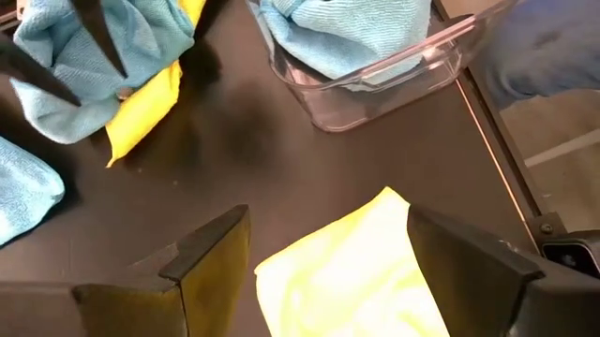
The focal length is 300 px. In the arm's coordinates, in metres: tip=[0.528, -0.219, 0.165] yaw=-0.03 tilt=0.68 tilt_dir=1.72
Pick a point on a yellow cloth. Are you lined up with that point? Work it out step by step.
Yellow cloth: pixel (347, 280)
Spot straight below the gripper: (342, 250)
Error right in the picture ≈ 0.003 m
Error up in the picture ≈ -0.023 m
Picture right, in the arm's axes = (cos(yaw), sin(yaw)) = (cos(-0.03), sin(-0.03)) = (1.000, -0.030)
Picture up, in the arm's axes = (-sin(yaw), cos(yaw)) = (0.030, 1.000)
Move = error right × picture right + error up × picture up = 0.003 × (1.000, -0.030) + (-0.023) × (0.030, 1.000) = (0.002, -0.023) m
Goal = tip + move = (0.528, -0.219) + (0.002, -0.023) = (0.530, -0.242) m
Distance to move = √(0.002² + (-0.023)²) = 0.023 m
Lined up (within 0.02 m)? 0.023 ≥ 0.02, so no
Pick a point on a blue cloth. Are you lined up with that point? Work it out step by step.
Blue cloth: pixel (56, 56)
Spot straight below the gripper: (342, 250)
Error right in the picture ≈ -0.212 m
Error up in the picture ≈ 0.145 m
Picture right, in the arm's axes = (cos(yaw), sin(yaw)) = (cos(-0.03), sin(-0.03)) = (1.000, -0.030)
Picture up, in the arm's axes = (-sin(yaw), cos(yaw)) = (0.030, 1.000)
Move = error right × picture right + error up × picture up = -0.212 × (1.000, -0.030) + 0.145 × (0.030, 1.000) = (-0.208, 0.151) m
Goal = tip + move = (0.528, -0.219) + (-0.208, 0.151) = (0.320, -0.068) m
Distance to move = √((-0.208)² + 0.151²) = 0.257 m
Lined up (within 0.02 m)? 0.257 ≥ 0.02, so no
